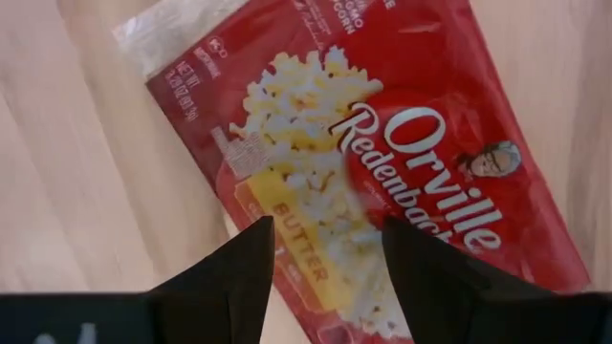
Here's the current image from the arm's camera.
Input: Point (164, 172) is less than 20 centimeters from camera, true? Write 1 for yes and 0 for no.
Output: 1
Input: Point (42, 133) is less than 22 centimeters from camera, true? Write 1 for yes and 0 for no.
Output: 1
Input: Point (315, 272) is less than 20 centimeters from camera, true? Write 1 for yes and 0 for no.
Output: 1
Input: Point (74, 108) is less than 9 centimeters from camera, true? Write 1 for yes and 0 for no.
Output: 0
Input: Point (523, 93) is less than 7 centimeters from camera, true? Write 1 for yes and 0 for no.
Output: 0
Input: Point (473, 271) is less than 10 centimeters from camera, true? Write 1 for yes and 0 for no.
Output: 1
